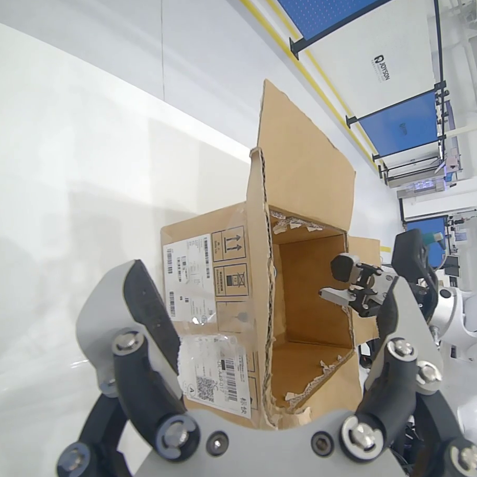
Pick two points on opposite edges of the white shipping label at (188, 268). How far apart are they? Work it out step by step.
Real size ≈ 9.9 cm
Edge pixels: (186, 240), (192, 322)
Size in the image = √((192 − 186)² + (322 − 240)²) = 82 px
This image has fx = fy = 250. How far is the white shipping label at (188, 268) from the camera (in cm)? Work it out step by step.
Depth = focal length × real size / size in the image = 250 × 9.9 / 82 = 30.2 cm
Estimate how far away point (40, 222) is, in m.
0.24
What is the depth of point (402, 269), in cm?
29.8
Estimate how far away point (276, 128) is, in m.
0.27
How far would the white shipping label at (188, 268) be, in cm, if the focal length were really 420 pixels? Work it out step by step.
Depth = focal length × real size / size in the image = 420 × 9.9 / 82 = 50.7 cm
